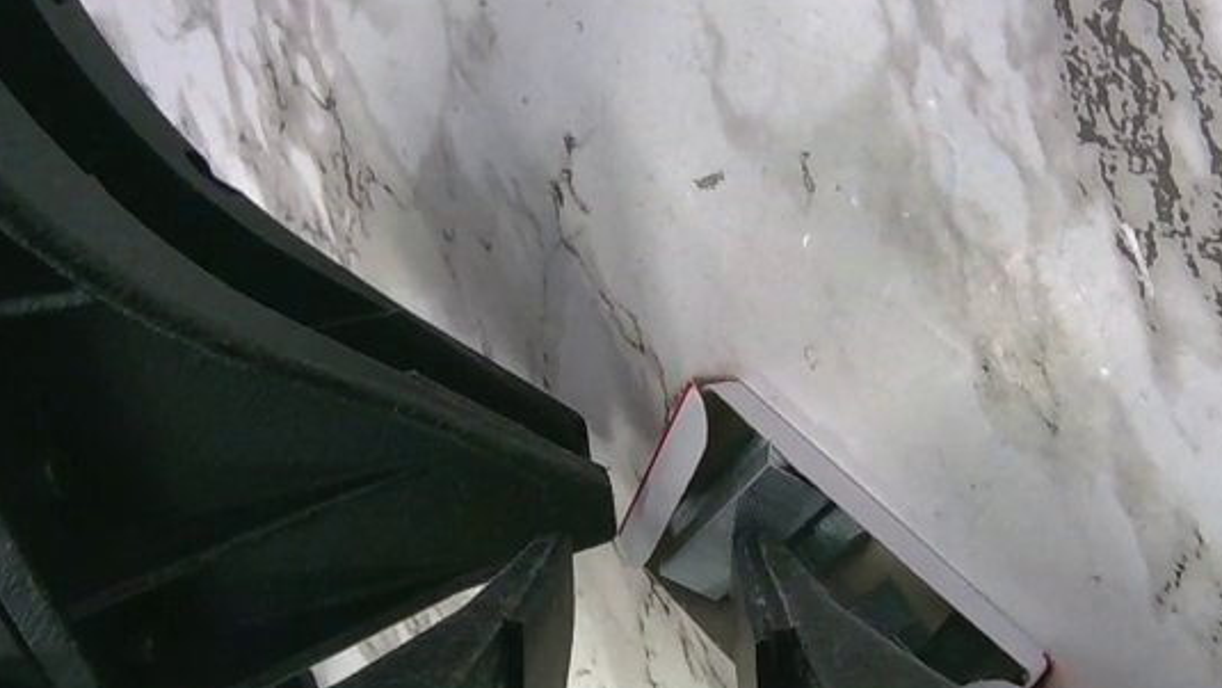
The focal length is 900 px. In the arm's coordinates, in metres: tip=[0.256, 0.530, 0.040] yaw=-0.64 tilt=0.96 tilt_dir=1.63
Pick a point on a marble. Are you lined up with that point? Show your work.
Marble: pixel (1017, 172)
Going straight down, the gripper lands at: (725, 519)
Error right in the picture ≈ 0.051 m
Error up in the picture ≈ 0.057 m
Picture right, in the arm's axes = (cos(yaw), sin(yaw)) = (cos(-0.64), sin(-0.64)) = (0.802, -0.597)
Picture up, in the arm's axes = (-sin(yaw), cos(yaw)) = (0.597, 0.802)
Move = error right × picture right + error up × picture up = 0.051 × (0.802, -0.597) + 0.057 × (0.597, 0.802) = (0.075, 0.015) m
New position = tip + move = (0.256, 0.530) + (0.075, 0.015) = (0.331, 0.545) m
Distance to move = √(0.075² + 0.015²) = 0.076 m
Lined up (within 0.02 m)? 0.076 ≥ 0.02, so no
